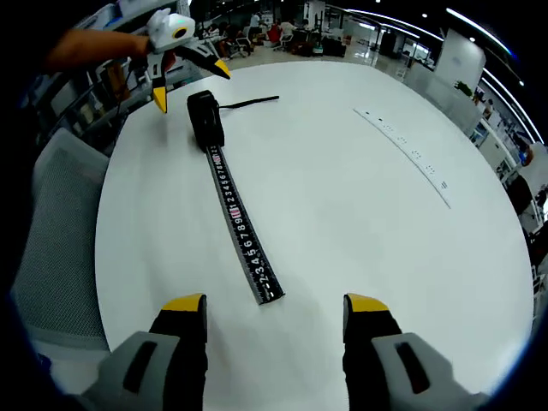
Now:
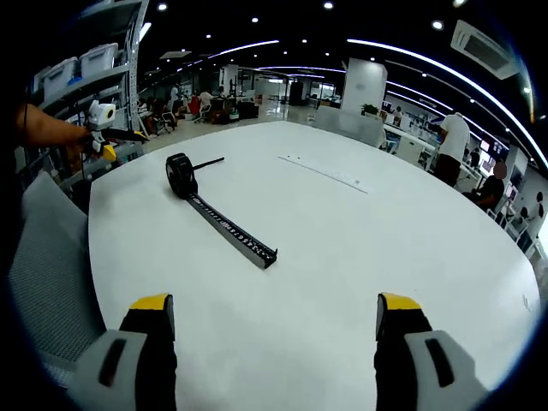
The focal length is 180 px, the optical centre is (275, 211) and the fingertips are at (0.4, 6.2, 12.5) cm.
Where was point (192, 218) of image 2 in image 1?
[203, 178]
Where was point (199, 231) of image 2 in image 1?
[207, 196]
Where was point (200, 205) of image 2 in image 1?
[217, 163]
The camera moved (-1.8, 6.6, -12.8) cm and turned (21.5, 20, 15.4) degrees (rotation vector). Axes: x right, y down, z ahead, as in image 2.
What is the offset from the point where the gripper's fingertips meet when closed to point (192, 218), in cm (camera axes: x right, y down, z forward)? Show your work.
In image 1: (203, 178)
Lens distortion: small
Corrected for the turn = (203, 178) rotated by (-21.5, -20, -15.4) degrees = (113, 283)
Parallax in x = 113 − 192 = -79 px
Pixels from centre = 113 − 275 = -162 px
Depth = (focal length × move right − pixels from centre × move ahead) ÷ parallax = (180 × (-1.8) − (-162) × (-12.8)) ÷ (-79) = (-324 − 2073.6) ÷ (-79) = -2397.6 ÷ (-79) = 30.3 cm
Right of the camera ≈ -15.1 cm
Down from the camera ≈ 1.4 cm
Offset = (right, down, depth) − fingertips = (-15.1, 1.4, 30.3) − (0.4, 6.2, 12.5) = (-15.5, -4.8, 17.8) cm
Would closing now pinch that exact spot? no
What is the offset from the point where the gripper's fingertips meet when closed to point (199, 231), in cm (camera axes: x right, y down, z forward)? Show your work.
In image 1: (207, 196)
Lens distortion: small
Corrected for the turn = (207, 196) rotated by (-21.5, -20, -15.4) degrees = (120, 306)
Parallax in x = 120 − 199 = -79 px
Pixels from centre = 120 − 275 = -155 px
Depth = (focal length × move right − pixels from centre × move ahead) ÷ parallax = (180 × (-1.8) − (-155) × (-12.8)) ÷ (-79) = (-324 − 1984) ÷ (-79) = -2308 ÷ (-79) = 29.2 cm
Right of the camera ≈ -13.0 cm
Down from the camera ≈ 3.5 cm
Offset = (right, down, depth) − fingertips = (-13.0, 3.5, 29.2) − (0.4, 6.2, 12.5) = (-13.4, -2.7, 16.7) cm
Would closing now pinch that exact spot? no
